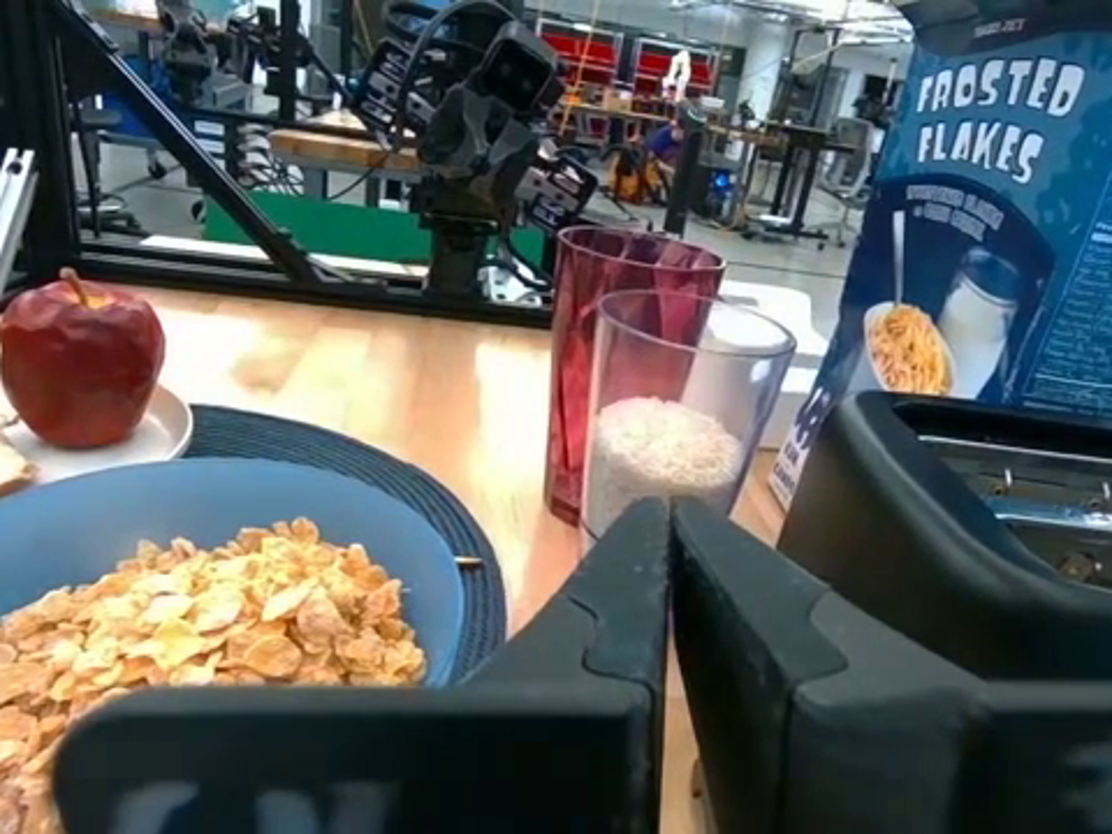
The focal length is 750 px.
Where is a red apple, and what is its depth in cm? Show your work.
Pixel: (82, 332)
Opposite edges: (42, 437), (106, 288)
Size in the image = sqrt((106 - 42)^2 + (437 - 288)^2) = 162 px
Real size ≈ 8.8 cm
Distance = focal length * real size / size in the image = 750 * 8.8 / 162 = 40.7 cm
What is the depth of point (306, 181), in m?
2.315
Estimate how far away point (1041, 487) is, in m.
0.248
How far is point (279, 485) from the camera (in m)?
0.315
